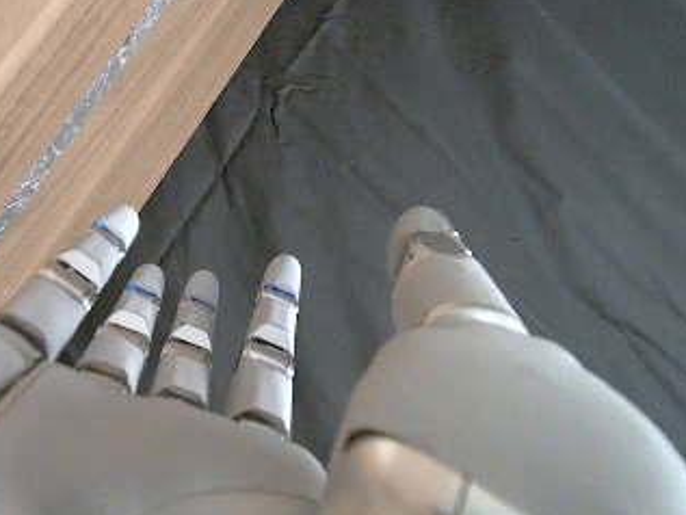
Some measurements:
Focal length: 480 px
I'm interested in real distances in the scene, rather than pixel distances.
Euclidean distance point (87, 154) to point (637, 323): 29.2 inches.
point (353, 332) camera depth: 23.2 inches.
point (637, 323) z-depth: 30.2 inches.
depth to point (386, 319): 24.0 inches.
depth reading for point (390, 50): 26.9 inches.
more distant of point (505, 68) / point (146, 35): Point (505, 68).
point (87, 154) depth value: 11.5 inches.
